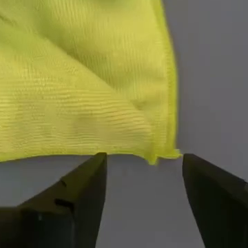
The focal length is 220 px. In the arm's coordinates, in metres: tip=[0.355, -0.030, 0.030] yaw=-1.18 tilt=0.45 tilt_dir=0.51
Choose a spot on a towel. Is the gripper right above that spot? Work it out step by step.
Towel: at (39, 89)
Where the gripper would land: (141, 160)
Error right in the image ≈ -0.049 m
Error up in the image ≈ 0.034 m
Image right, in the arm's axes = (cos(yaw), sin(yaw)) = (cos(-1.18), sin(-1.18)) = (0.381, -0.925)
Image up, in the arm's axes = (-sin(yaw), cos(yaw)) = (0.925, 0.381)
Move = error right * image right + error up * image up = -0.049 * (0.381, -0.925) + 0.034 * (0.925, 0.381) = (0.013, 0.058) m
New position = tip + move = (0.355, -0.030) + (0.013, 0.058) = (0.368, 0.028) m
Distance to move = sqrt(0.013^2 + 0.058^2) = 0.059 m
Lined up (within 0.02 m)? 0.059 >= 0.02, so no
